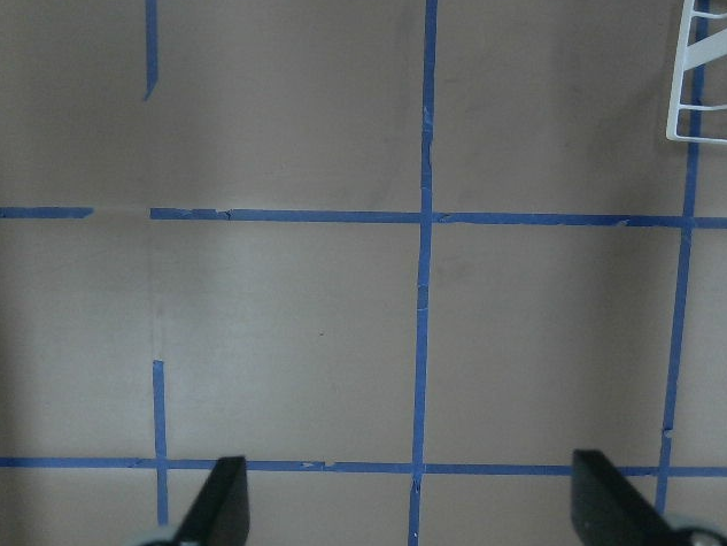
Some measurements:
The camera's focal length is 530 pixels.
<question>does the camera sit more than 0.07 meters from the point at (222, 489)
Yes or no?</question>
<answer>Yes.</answer>
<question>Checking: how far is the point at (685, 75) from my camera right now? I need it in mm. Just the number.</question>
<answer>465</answer>
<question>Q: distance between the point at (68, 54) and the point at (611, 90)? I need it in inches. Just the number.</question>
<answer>19.0</answer>
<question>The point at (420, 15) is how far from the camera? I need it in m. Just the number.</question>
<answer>0.461</answer>
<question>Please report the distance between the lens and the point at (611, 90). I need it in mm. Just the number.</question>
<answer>467</answer>
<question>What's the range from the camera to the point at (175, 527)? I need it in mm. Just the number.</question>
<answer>525</answer>
